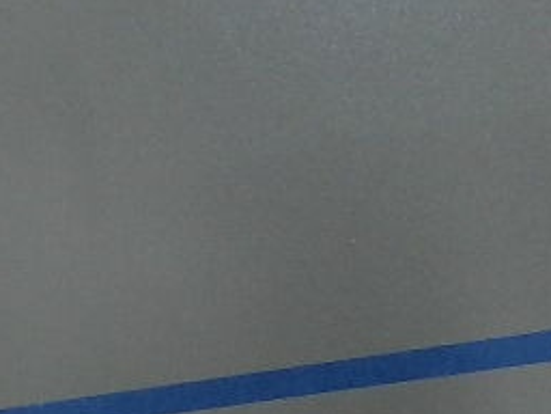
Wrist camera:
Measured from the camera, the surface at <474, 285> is 34.4 cm away.
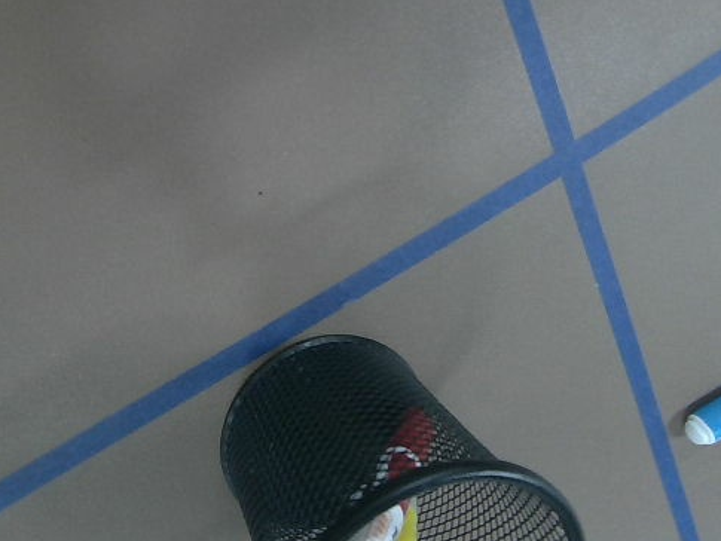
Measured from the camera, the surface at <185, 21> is 20.7 cm away.
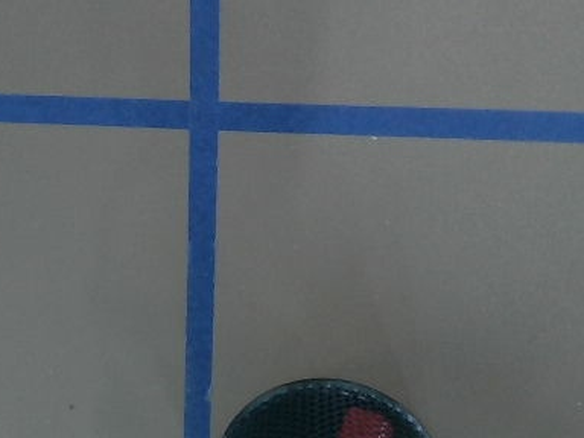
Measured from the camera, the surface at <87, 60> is 23.2 cm away.
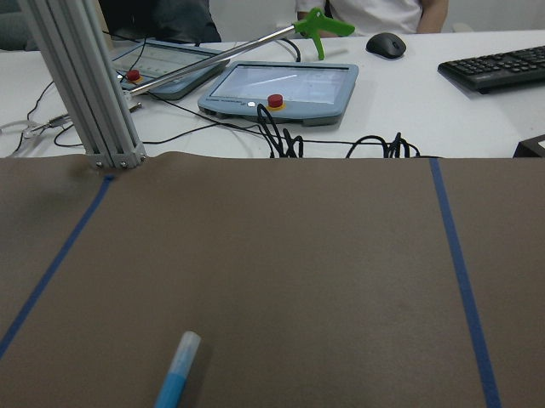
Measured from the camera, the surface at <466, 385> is 28.7 cm away.
